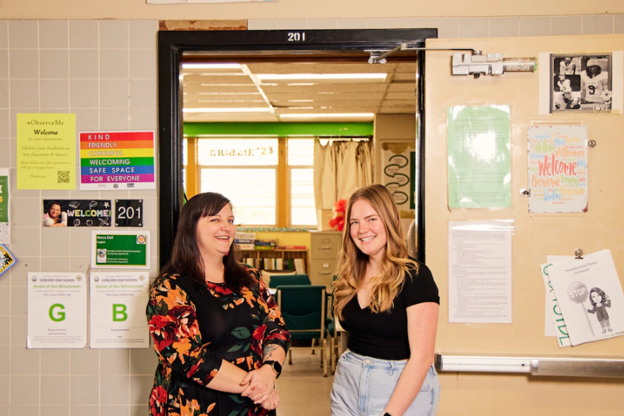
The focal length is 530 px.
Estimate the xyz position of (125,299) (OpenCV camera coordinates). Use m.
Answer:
(-0.80, 0.39, 2.27)

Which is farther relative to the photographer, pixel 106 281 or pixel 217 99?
pixel 217 99

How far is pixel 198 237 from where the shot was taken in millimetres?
1888

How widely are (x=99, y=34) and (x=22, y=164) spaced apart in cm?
65

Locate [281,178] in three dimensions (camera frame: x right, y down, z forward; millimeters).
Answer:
(-509, -494, 8911)

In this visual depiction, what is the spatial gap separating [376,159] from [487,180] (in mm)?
5376

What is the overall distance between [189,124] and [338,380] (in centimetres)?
744

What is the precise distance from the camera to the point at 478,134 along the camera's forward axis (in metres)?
2.17

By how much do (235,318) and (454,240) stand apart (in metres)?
0.94

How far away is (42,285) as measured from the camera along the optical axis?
228cm

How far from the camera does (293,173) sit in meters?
8.95

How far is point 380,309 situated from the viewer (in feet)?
5.62

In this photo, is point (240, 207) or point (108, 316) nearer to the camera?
point (108, 316)

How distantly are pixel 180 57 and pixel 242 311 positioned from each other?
1155 mm

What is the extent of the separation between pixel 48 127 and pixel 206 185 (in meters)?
6.64

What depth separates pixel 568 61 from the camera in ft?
7.04

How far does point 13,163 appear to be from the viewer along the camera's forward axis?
90.4 inches

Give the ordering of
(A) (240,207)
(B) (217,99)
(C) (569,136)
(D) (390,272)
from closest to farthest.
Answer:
(D) (390,272) → (C) (569,136) → (B) (217,99) → (A) (240,207)

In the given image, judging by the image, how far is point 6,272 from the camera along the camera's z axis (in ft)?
7.49

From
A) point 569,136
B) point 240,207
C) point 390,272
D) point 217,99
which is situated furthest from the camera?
point 240,207

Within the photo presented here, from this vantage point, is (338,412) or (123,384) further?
(123,384)

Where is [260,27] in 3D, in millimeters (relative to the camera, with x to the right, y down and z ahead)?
(-218, -768, 2276)

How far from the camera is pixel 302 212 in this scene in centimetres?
894
